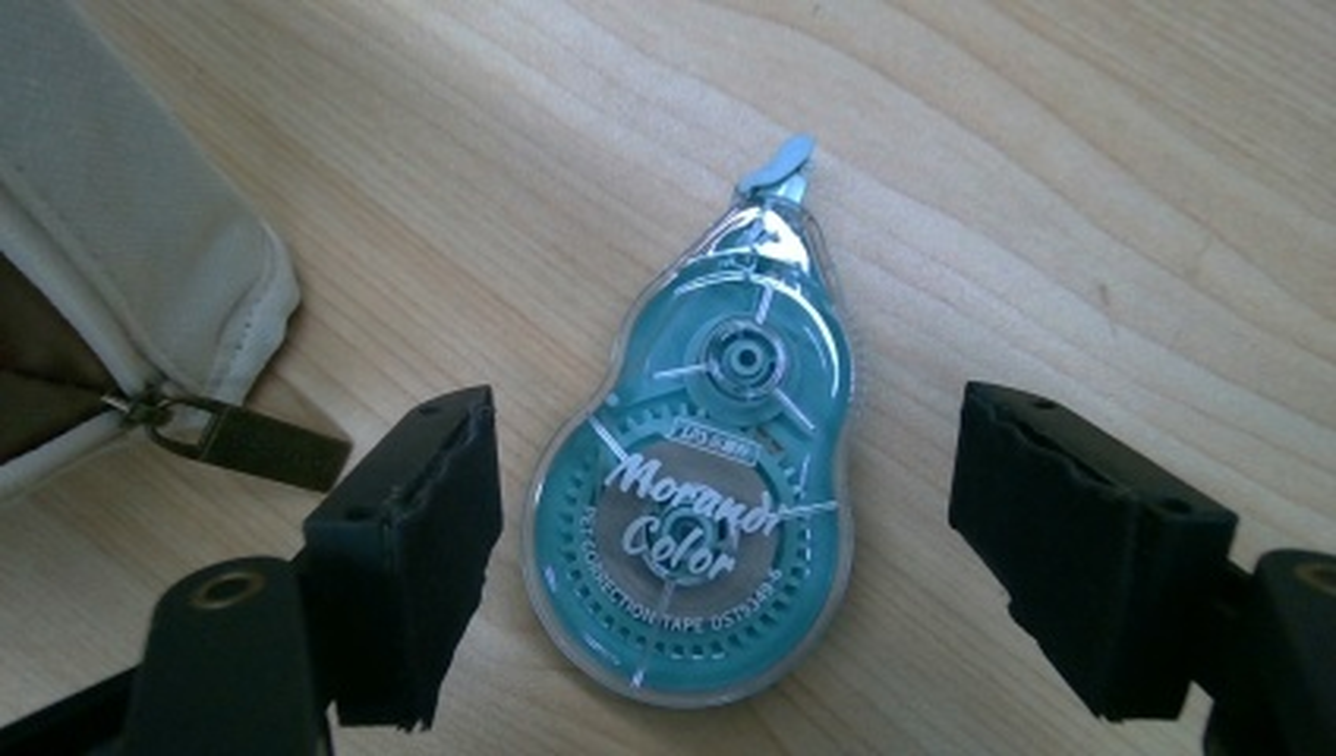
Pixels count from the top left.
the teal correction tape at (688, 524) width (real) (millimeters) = 45
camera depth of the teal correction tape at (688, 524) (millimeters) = 108
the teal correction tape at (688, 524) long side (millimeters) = 74
